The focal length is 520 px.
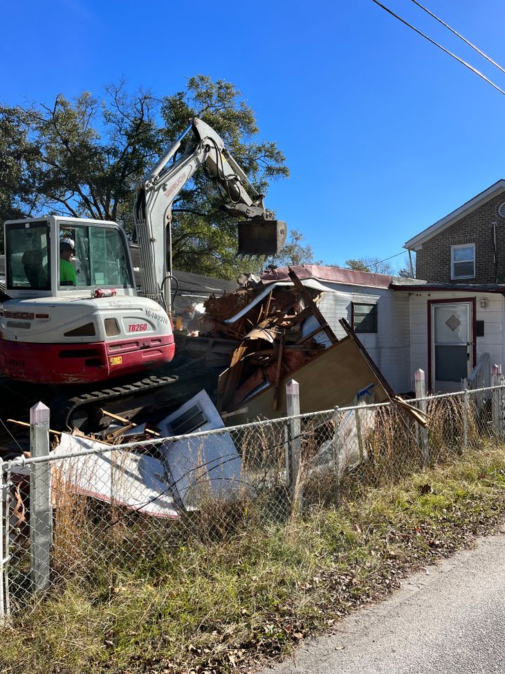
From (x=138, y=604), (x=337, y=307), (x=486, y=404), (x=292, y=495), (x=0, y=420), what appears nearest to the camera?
(x=138, y=604)

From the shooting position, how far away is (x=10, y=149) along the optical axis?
21288mm

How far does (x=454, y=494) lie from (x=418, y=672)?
3.01 meters

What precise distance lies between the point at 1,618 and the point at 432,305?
34.7 feet

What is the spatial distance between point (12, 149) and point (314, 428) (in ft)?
68.6

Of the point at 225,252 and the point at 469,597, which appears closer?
the point at 469,597

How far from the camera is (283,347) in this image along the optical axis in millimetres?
8214

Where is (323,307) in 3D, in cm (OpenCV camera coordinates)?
(140, -59, 1023)

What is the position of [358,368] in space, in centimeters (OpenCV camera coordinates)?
(148, 44, 722)

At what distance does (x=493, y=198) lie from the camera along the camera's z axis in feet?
61.8

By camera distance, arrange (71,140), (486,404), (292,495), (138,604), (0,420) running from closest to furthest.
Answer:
(138,604), (292,495), (0,420), (486,404), (71,140)

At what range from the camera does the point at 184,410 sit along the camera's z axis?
724cm

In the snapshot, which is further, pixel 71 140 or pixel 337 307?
pixel 71 140

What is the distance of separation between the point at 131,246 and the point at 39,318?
954 cm

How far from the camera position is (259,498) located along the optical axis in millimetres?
4724

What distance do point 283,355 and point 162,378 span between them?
1.93m

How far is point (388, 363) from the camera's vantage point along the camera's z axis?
11774 millimetres

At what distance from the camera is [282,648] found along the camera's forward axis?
127 inches

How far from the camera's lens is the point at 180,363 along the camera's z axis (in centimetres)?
922

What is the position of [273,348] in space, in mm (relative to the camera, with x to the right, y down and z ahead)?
(343, 179, 8417)

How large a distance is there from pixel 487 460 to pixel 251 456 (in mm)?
3519

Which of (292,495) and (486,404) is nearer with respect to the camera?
(292,495)

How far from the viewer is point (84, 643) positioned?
3.12 metres
